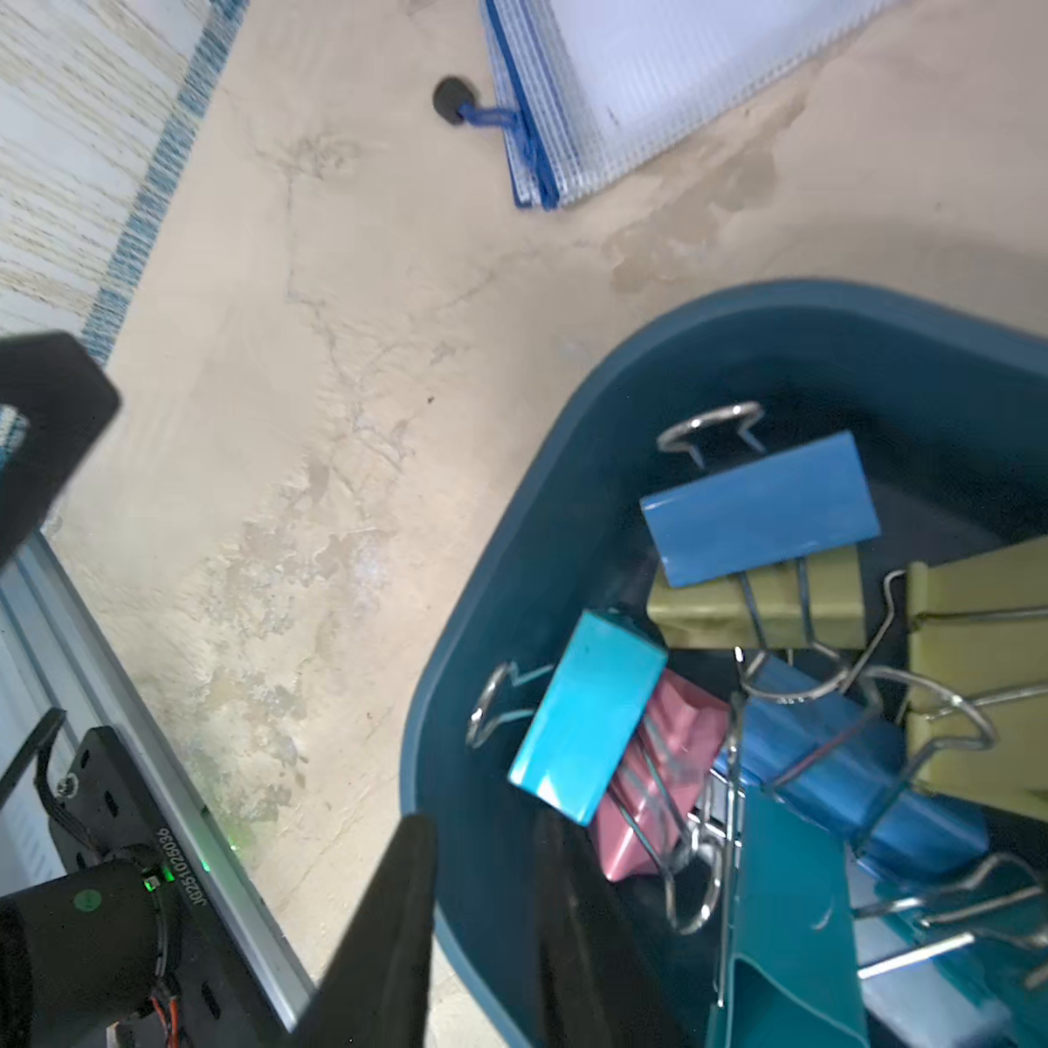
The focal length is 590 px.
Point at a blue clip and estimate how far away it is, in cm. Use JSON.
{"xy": [787, 507], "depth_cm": 14.4}
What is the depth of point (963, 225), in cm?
15.8
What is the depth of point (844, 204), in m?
0.173
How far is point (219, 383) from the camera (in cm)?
32.3
